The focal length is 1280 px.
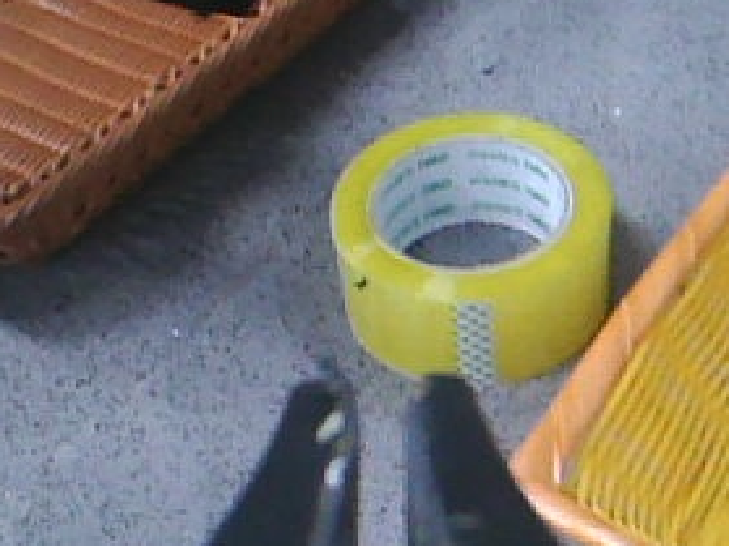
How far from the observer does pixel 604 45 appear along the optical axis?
640mm

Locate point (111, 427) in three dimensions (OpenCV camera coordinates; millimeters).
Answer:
(-98, 59, 506)

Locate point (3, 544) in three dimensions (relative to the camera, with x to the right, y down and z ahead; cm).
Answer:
(-12.9, 9.6, 47.4)

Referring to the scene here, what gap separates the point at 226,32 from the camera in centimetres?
56.8

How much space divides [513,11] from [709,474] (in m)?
0.312

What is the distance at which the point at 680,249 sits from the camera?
0.442 meters

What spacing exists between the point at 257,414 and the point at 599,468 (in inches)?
6.01

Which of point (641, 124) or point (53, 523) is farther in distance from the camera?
point (641, 124)

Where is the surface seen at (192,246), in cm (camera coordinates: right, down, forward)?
(-7.7, -1.2, 57.0)

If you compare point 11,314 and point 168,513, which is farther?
point 11,314

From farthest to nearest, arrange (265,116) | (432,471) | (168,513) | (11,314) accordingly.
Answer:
(265,116) > (11,314) > (168,513) > (432,471)

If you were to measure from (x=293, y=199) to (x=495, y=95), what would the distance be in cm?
11.6

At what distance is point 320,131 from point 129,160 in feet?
0.333

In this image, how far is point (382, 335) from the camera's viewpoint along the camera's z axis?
0.505 meters

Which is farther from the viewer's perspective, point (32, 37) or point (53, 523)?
point (32, 37)

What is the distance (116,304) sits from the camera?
550 millimetres

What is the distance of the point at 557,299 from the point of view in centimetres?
47.8

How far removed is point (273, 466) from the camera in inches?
3.80

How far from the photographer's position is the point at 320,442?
0.100 metres

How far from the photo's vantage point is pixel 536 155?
52.3 cm

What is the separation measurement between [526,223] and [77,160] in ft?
0.629

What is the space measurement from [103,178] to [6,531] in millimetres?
152

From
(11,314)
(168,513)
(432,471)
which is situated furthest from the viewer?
(11,314)
